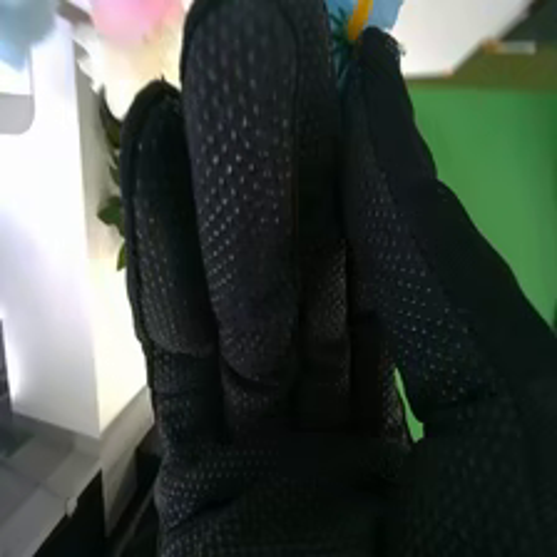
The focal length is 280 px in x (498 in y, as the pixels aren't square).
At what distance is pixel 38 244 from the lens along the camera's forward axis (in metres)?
2.62

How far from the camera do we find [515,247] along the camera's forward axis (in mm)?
1027

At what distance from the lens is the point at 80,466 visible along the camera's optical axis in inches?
107.91

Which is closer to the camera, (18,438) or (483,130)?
(483,130)

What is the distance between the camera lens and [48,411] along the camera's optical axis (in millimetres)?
2841

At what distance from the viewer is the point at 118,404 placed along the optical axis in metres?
3.04

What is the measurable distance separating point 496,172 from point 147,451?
11.263 feet

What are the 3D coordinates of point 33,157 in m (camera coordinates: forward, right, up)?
(2.517, -2.239, 0.605)

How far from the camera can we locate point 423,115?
107.0cm

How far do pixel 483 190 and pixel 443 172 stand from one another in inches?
5.54

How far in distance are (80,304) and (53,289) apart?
0.28 m

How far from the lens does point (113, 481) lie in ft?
9.60

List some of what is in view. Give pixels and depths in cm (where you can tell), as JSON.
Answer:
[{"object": "blue bloom", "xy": [381, 11]}, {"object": "leaves", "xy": [110, 215], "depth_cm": 273.6}, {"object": "pink bloom", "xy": [135, 16]}]

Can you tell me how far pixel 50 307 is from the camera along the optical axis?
2.69 m

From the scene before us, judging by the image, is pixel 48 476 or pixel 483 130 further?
pixel 48 476

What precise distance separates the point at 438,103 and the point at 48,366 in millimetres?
3500

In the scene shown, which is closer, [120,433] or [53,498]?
[53,498]

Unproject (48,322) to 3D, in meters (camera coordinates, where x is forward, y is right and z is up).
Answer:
(2.715, -2.272, -0.248)
